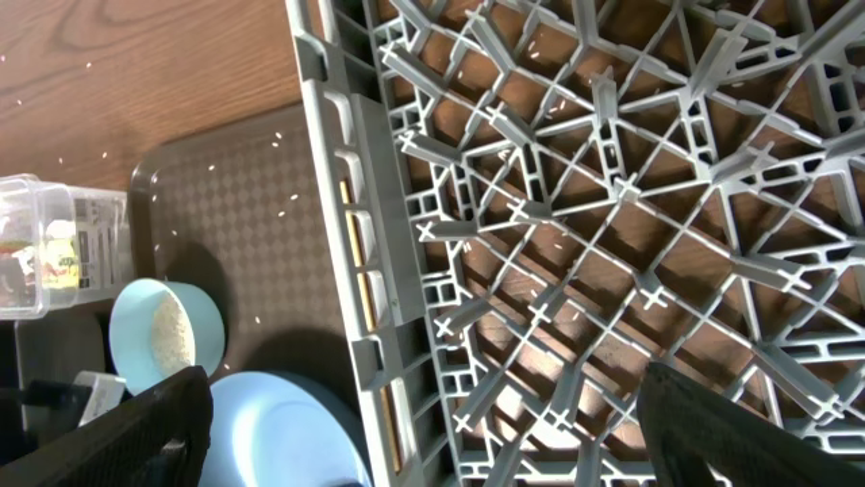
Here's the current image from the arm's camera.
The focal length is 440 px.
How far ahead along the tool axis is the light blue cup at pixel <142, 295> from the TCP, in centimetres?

29.0 cm

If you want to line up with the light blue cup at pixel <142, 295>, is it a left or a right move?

Left

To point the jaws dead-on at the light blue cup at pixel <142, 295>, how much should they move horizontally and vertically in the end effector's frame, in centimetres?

Left 28.0 cm / down 15.3 cm

